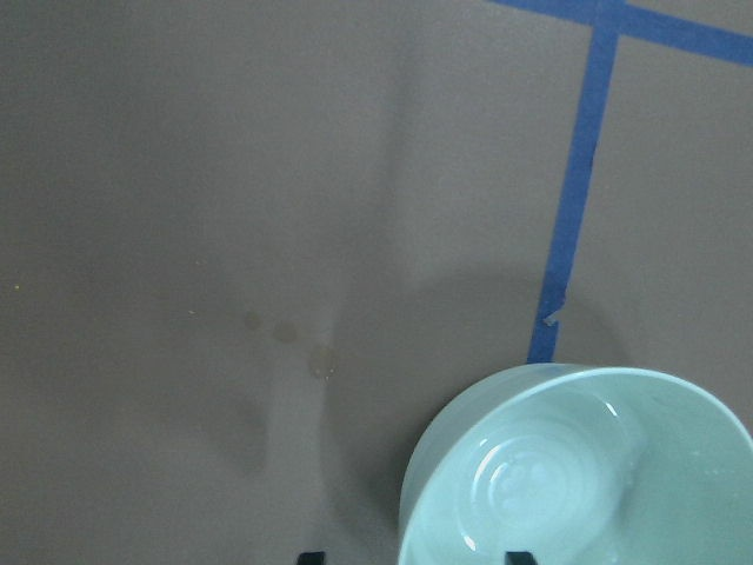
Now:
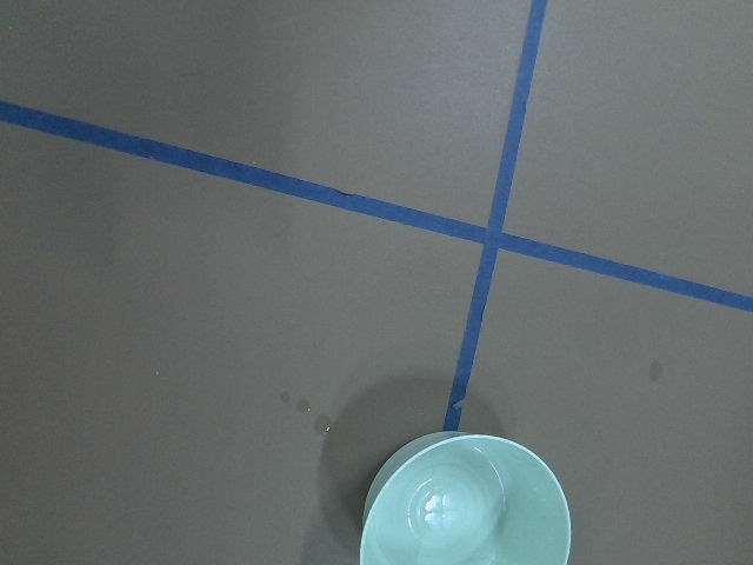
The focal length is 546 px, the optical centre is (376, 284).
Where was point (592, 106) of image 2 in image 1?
out of view
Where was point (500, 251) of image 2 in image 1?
[622, 39]
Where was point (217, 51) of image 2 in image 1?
out of view
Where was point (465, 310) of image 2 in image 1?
[561, 151]
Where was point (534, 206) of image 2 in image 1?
out of view
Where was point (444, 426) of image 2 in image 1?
[529, 355]
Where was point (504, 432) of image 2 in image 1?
[629, 358]
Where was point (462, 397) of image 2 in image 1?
[560, 305]
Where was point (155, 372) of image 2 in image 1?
[10, 287]
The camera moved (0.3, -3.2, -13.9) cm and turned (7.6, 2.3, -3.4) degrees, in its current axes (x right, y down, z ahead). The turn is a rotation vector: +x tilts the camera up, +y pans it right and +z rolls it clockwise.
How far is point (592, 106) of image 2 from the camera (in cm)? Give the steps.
Match in image 1: out of view, so can't triangulate
Estimated depth ≈ 34.2 cm
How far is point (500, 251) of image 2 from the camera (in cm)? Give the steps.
Match in image 1: (622, 39)
Lens distortion: small
With the camera's turn undone = (622, 39) rotated by (-7.6, -2.3, 3.4) degrees = (597, 138)
Disparity in y = 138 - 251 = -113 px
Pixels from centre = 138 - 284 = -146 px
Depth = (focal length · move down - pixels from centre · move ahead) / disparity = (546 · (-3.2) - (-146) · (-13.9)) / (-113) = (-1747.2 - 2029.4) / (-113) = -3776.6 / (-113) = 33.4 cm
